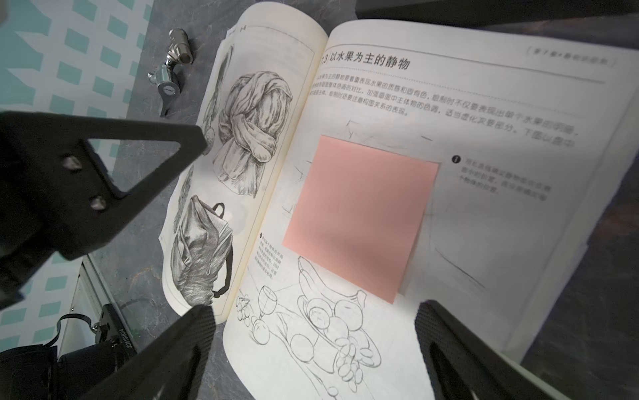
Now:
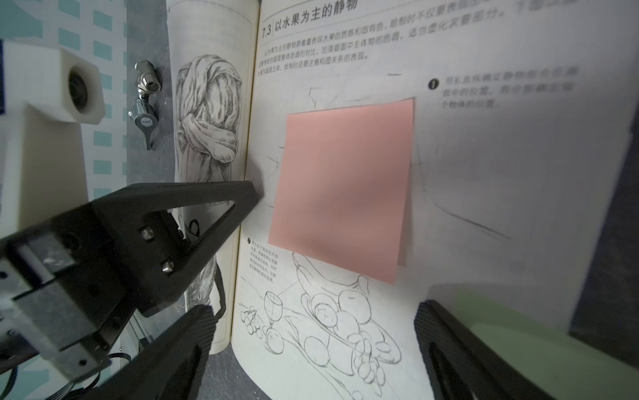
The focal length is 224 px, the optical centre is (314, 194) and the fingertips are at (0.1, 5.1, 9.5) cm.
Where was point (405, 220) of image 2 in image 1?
[410, 255]
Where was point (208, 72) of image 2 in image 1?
[266, 85]
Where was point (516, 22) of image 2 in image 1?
[522, 142]
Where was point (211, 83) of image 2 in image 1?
[266, 94]
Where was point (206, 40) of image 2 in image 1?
[271, 59]
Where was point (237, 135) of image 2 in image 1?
[277, 141]
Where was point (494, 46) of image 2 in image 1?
[504, 151]
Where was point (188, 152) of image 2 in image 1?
[230, 145]
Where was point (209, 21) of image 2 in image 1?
[276, 46]
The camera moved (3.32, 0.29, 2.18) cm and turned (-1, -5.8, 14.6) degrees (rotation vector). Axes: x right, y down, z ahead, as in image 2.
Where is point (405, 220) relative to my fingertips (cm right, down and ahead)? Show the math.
Same point in image 1: (410, 255)
Lens distortion: small
Corrected for the turn = (410, 255) rotated by (1, 5.8, -14.6) degrees = (450, 224)
Disparity in x = 450 − 405 = 45 px
Pixels from centre = 450 − 314 = 136 px
Depth = (focal length × move right − pixels from centre × move ahead) ÷ disparity = (224 × 3.32 − 136 × 2.18) ÷ 45 = (743.68 − 296.48) ÷ 45 = 447.2 ÷ 45 = 9.9 cm
Right of the camera = (x − centre x) × depth ÷ focal length = (405 − 314) × 9.9 ÷ 224 = 4.0 cm
Down from the camera = (y − centre y) × depth ÷ focal length = (220 − 194) × 9.9 ÷ 224 = 1.1 cm
From the fingertips = (right, down, depth) − fingertips = (4.0, 1.1, 9.9) − (0.1, 5.1, 9.5) = (3.9, -4.0, 0.4) cm
Between the fingers? no
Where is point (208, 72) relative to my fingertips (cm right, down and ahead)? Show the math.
Same point in image 1: (266, 85)
Lens distortion: small
Corrected for the turn = (266, 85) rotated by (1, 5.8, -14.6) degrees = (263, 95)
Disparity in x = 263 − 208 = 55 px
Pixels from centre = 263 − 314 = -51 px
Depth = (focal length × move right − pixels from centre × move ahead) ÷ disparity = (224 × 3.32 − (-51) × 2.18) ÷ 55 = (743.68 − (-111.18)) ÷ 55 = 854.86 ÷ 55 = 15.5 cm
Right of the camera ≈ -7.4 cm
Down from the camera ≈ -7.9 cm
From the fingertips = (right, down, depth) − fingertips = (-7.4, -7.9, 15.5) − (0.1, 5.1, 9.5) = (-7.5, -13.0, 6.0) cm
Between the fingers? no
